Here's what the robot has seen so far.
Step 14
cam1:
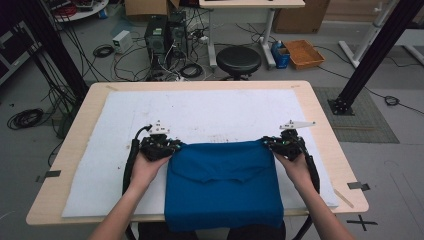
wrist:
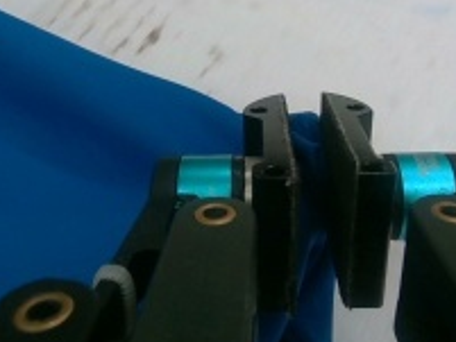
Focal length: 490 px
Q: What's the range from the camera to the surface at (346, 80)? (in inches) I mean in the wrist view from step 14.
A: 7.2 inches
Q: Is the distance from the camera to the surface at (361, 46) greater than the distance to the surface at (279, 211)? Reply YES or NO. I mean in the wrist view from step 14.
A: YES
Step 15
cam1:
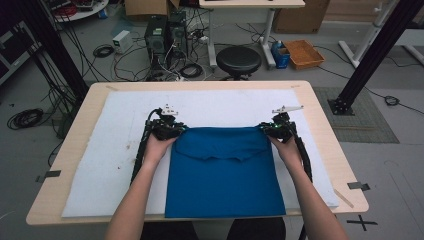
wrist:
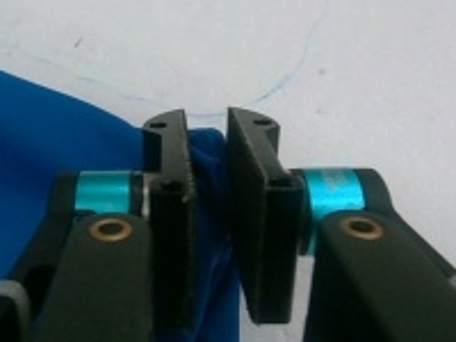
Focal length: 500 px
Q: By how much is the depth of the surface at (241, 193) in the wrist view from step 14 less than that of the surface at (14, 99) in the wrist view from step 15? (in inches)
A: 2.5 inches
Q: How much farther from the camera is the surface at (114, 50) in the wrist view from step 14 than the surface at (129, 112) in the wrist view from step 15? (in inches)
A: 2.1 inches
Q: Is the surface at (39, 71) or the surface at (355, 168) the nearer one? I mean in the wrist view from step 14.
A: The surface at (355, 168)
